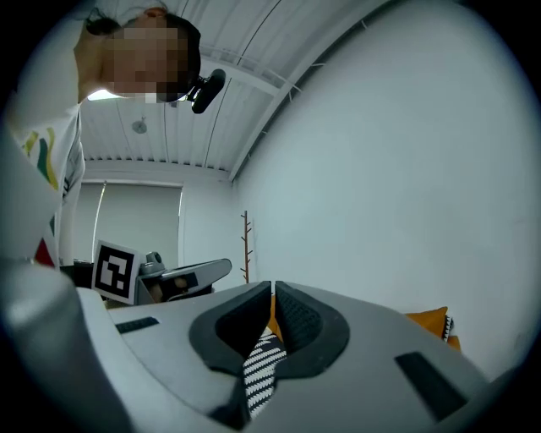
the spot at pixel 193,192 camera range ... 2010 mm
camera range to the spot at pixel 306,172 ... 973 mm
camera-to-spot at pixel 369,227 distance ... 579 mm
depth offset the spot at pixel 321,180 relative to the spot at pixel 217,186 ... -1371 mm
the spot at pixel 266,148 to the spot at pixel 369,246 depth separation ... 917 mm
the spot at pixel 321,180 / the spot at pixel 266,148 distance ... 967 mm
